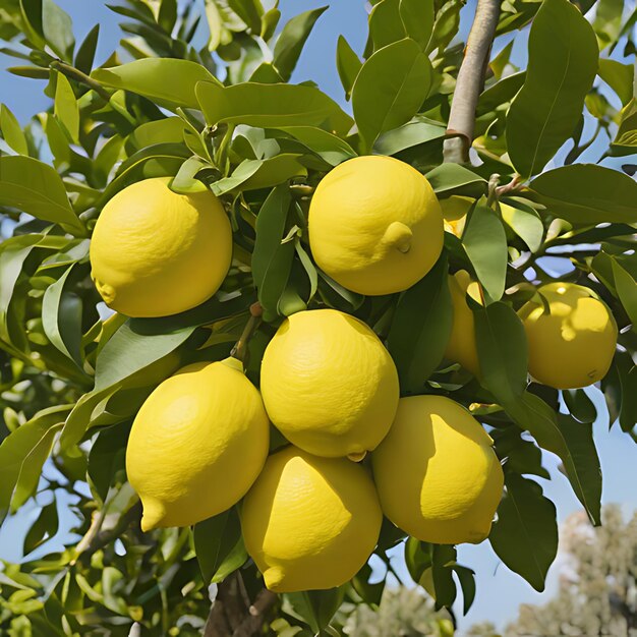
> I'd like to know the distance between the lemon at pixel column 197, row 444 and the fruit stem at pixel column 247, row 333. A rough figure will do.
8 centimeters.
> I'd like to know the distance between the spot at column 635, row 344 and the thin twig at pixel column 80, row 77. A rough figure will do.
39 centimeters.
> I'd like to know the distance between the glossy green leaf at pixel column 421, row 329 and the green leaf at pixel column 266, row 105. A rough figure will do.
14 centimeters.
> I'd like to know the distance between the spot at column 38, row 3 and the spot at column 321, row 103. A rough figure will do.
31 centimeters.
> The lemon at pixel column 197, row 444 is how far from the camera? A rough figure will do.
57 centimeters.
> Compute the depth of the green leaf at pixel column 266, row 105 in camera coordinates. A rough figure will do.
60 centimeters.
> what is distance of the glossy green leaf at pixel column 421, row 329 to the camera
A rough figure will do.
62 centimeters.
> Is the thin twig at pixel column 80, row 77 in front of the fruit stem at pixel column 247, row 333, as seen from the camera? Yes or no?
No.
